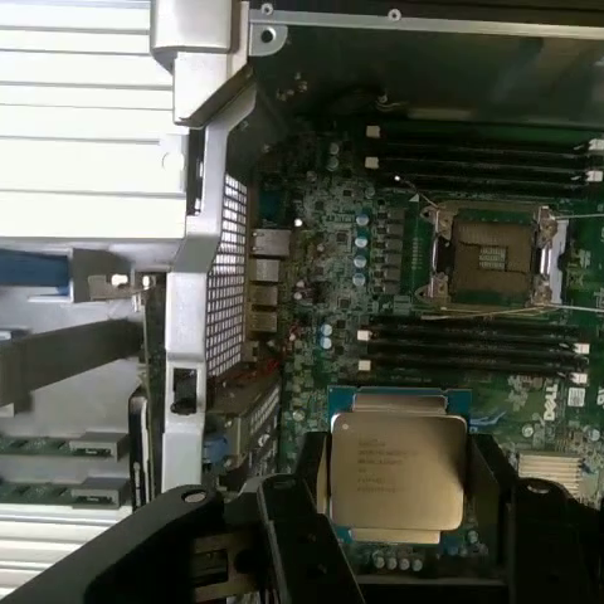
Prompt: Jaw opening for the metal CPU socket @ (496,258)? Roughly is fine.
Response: about 5 centimetres

